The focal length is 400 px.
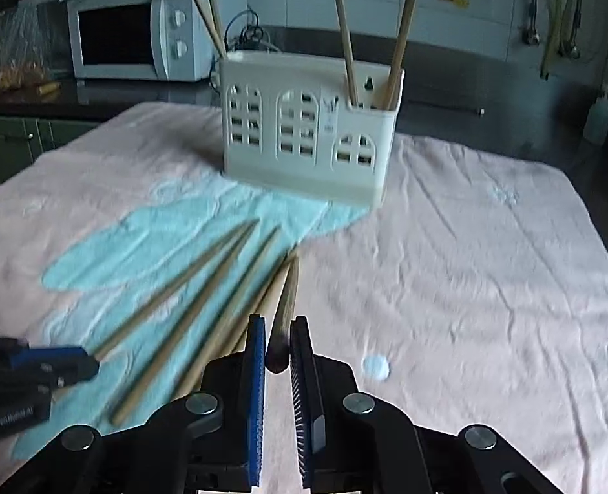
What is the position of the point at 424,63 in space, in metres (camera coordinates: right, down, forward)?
(0.351, -0.516, 1.013)

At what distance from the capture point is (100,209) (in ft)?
1.29

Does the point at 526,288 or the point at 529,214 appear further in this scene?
the point at 529,214

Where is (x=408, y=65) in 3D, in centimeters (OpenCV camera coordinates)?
(30.8, -51.2, 102.9)

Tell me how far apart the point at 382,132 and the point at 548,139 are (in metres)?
0.64

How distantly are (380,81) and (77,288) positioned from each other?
1.200 ft

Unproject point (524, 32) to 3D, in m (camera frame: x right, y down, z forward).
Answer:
(0.642, -0.590, 0.882)

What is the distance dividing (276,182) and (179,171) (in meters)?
0.13

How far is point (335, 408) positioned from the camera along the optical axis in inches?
3.04

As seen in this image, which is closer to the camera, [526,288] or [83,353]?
[83,353]

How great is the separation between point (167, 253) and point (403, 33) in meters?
0.28

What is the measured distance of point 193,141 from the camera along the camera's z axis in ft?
1.81

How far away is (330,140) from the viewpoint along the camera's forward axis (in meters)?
0.40

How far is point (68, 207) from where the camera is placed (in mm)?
392

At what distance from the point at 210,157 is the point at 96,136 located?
0.23m

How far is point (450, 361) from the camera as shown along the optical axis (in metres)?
0.27

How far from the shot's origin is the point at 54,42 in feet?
3.24

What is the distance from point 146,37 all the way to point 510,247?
906 mm

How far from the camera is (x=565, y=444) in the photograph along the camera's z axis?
204mm

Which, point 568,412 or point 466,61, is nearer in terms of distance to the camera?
point 568,412

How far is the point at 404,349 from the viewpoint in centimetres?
27.5

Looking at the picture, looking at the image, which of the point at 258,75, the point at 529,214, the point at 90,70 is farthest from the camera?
the point at 90,70

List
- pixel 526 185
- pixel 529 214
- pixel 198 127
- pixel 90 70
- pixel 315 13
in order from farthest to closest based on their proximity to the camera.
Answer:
pixel 315 13 > pixel 90 70 > pixel 198 127 > pixel 526 185 > pixel 529 214
